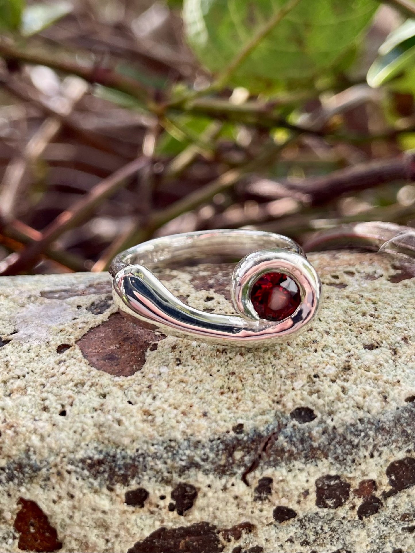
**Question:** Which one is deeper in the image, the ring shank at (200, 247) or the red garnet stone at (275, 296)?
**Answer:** The ring shank

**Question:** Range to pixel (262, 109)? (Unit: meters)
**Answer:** 0.116m

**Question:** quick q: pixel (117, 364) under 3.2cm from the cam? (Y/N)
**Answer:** N

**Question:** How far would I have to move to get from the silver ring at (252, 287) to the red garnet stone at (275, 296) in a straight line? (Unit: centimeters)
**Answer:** 0.3cm

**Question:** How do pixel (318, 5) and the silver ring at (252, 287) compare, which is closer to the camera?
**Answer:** The silver ring at (252, 287)

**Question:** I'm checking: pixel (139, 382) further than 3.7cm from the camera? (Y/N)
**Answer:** Y

